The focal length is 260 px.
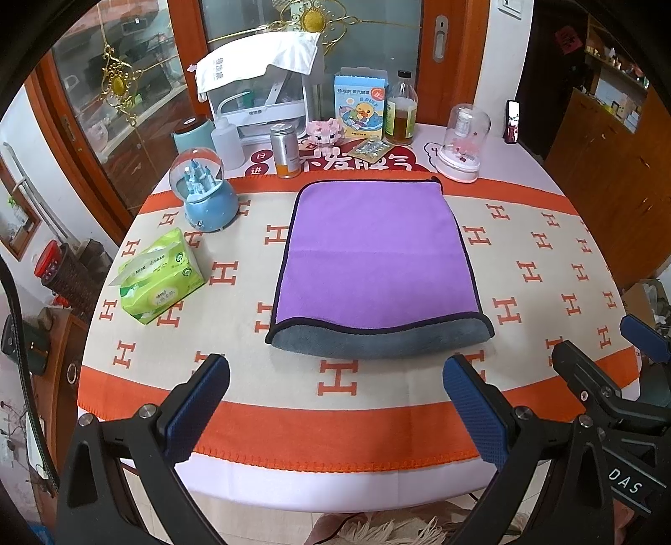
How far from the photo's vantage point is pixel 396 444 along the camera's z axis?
9.79 inches

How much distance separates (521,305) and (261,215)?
470mm

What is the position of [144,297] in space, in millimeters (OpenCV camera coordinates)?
(-272, 19, 299)

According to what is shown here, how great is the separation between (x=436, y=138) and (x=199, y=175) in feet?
2.010

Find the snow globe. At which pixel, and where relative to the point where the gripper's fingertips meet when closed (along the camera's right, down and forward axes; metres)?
[206,197], offset (-0.212, -0.178, 0.243)

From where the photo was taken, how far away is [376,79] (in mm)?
446

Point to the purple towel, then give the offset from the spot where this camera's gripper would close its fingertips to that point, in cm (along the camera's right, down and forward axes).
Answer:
(380, 268), offset (6.7, -5.7, 24.0)

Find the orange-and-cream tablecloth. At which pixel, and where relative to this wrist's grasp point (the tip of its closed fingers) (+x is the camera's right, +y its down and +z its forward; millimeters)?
(336,415), offset (3, 117, 141)

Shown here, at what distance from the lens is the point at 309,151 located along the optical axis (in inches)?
22.09

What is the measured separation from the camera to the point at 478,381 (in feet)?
0.273

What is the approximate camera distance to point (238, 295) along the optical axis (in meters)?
0.359

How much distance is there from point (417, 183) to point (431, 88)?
1.389ft

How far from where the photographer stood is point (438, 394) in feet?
0.908

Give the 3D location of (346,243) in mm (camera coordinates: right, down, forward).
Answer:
(19, -63, 397)

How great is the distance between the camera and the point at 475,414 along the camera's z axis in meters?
0.077

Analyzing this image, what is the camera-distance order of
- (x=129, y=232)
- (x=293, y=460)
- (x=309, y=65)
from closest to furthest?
(x=293, y=460)
(x=309, y=65)
(x=129, y=232)

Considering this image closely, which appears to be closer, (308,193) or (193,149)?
(193,149)

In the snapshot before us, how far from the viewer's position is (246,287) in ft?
1.198

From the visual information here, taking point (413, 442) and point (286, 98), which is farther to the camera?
point (286, 98)

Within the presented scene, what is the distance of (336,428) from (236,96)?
2.038 feet
